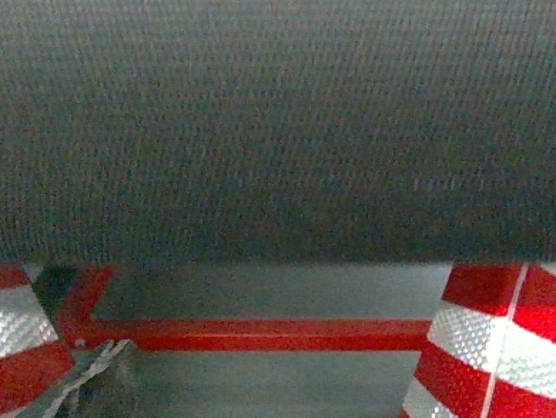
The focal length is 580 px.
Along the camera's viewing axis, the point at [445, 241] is 13.7 cm out.
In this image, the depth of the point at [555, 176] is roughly 12.4 cm.
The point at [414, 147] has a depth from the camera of 12.3 cm.
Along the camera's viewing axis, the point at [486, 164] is 12.4 cm out.
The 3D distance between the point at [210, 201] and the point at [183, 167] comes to 1.0 cm.
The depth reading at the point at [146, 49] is 12.2 cm.
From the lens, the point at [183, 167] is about 12.8 cm away.
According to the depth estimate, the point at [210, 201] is 13.1 cm from the camera.
